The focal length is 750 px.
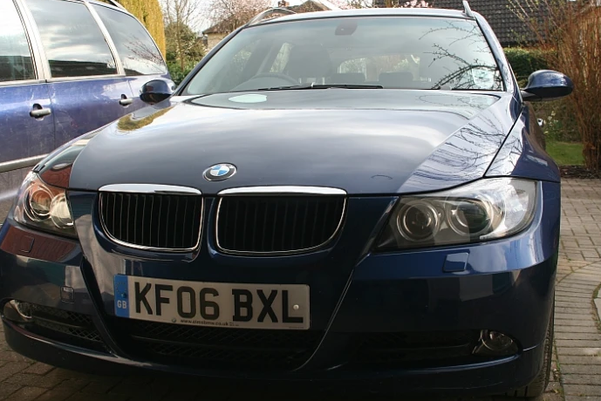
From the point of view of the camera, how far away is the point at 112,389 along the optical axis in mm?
3015

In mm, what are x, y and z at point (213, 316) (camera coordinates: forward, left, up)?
(2221, 257, -343)

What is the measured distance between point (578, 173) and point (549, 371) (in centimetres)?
843

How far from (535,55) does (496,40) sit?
994 centimetres

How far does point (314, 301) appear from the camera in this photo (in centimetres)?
218

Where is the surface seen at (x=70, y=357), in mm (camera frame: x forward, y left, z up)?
(2461, 753, -514)

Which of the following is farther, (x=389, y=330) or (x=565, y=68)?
(x=565, y=68)

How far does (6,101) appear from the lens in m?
4.67

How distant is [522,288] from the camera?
222 centimetres

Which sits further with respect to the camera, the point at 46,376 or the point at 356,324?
the point at 46,376

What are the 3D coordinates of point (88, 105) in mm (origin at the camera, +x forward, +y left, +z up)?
(5438, 1535, 691)

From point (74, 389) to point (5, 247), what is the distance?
74 centimetres

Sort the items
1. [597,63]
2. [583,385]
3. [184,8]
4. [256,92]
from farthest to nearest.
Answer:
[184,8] → [597,63] → [256,92] → [583,385]

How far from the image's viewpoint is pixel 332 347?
2.19 m

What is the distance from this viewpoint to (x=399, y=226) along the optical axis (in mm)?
2219

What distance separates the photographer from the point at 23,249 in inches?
98.8

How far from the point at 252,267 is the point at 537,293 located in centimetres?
86

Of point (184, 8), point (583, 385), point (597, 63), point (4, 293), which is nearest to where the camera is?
point (4, 293)

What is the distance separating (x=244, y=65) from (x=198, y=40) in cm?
3503

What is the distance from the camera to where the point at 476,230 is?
2241mm

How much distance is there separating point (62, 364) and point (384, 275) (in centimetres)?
113

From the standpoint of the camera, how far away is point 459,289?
216 centimetres

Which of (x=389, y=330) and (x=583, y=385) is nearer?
(x=389, y=330)
